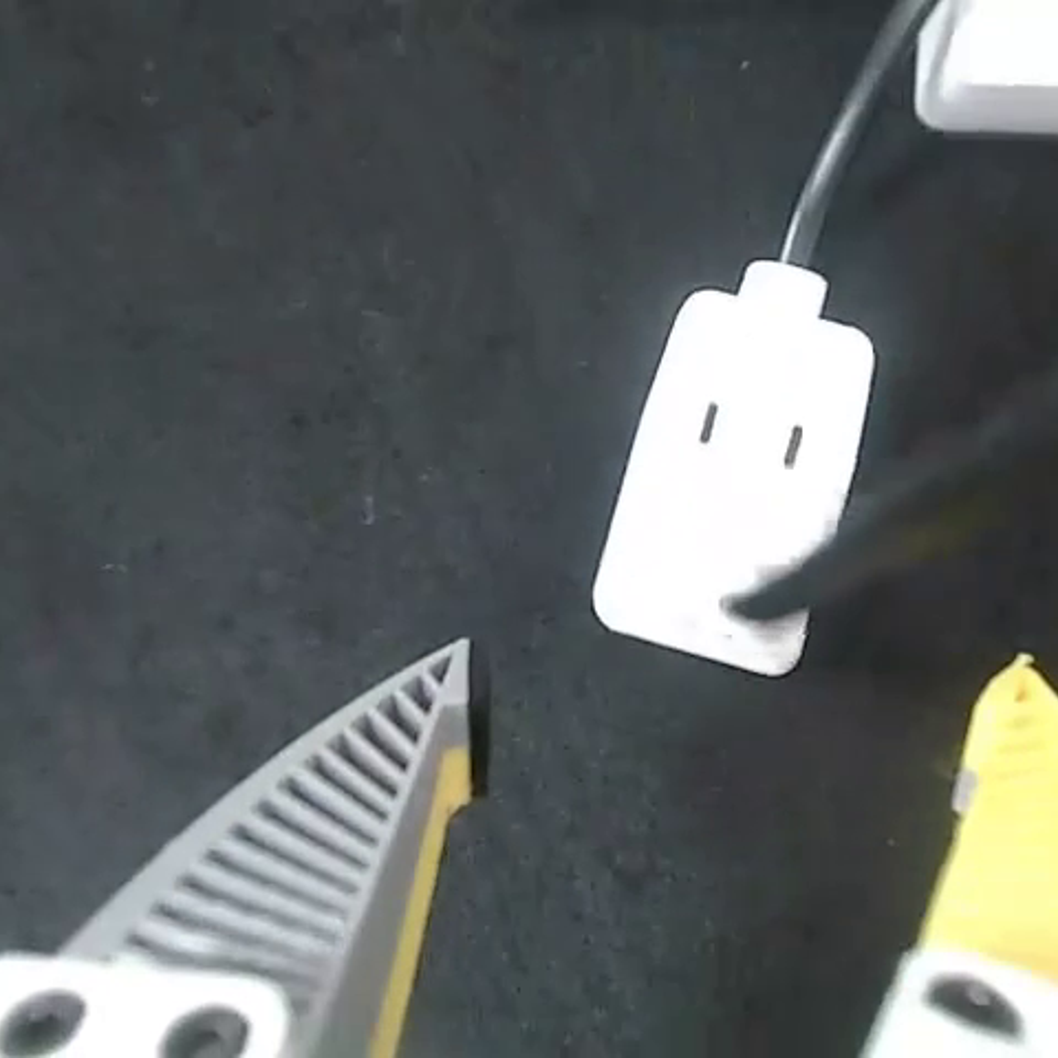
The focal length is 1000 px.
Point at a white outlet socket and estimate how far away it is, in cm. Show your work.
Position in the image: (737, 508)
Endpoints: (685, 651), (801, 269)
Size in the image = √((801 - 685)² + (651 - 269)²) = 399 px
Real size ≈ 5.5 cm
Depth = focal length × real size / size in the image = 1000 × 5.5 / 399 = 13.8 cm
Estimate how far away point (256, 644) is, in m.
0.163
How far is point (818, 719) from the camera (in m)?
0.156
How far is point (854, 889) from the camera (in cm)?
15.6
